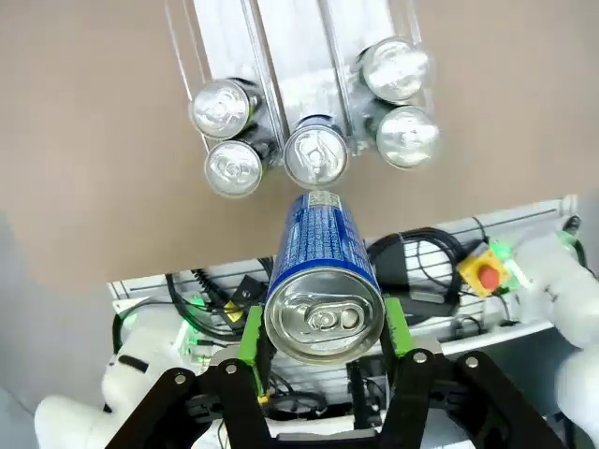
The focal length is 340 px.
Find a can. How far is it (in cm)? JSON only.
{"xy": [314, 154], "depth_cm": 26.4}
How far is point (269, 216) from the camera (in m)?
0.445
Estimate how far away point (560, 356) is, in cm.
63.4
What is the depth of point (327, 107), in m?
0.368
